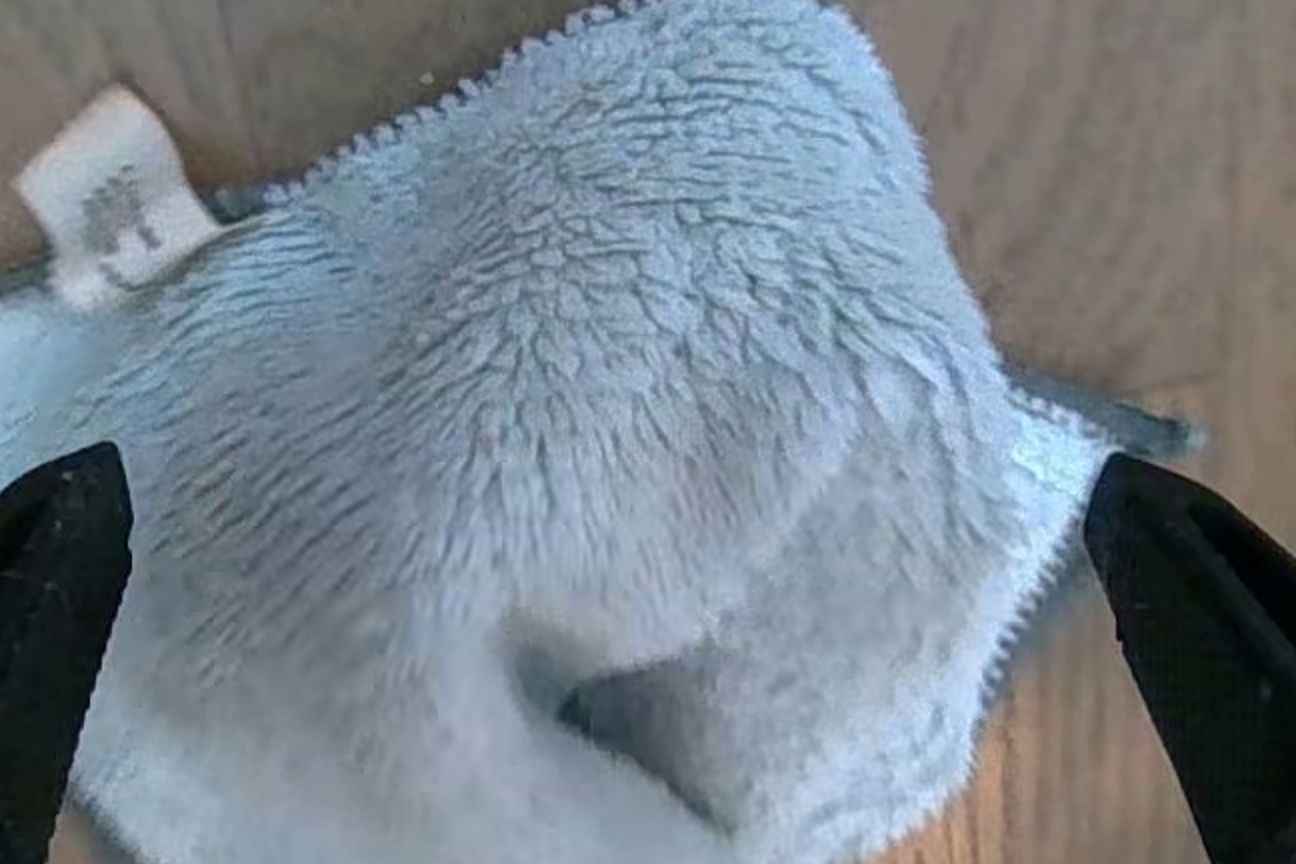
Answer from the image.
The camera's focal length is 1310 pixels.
**Question:** check: width of the small white tag < 9mm? Reply YES or NO.
**Answer:** NO.

**Question:** From where this photo was taken, how far away is the small white tag?
**Answer:** 156mm.

**Question:** Along the viewing direction, how far away is the cloth?
**Answer:** 137mm.

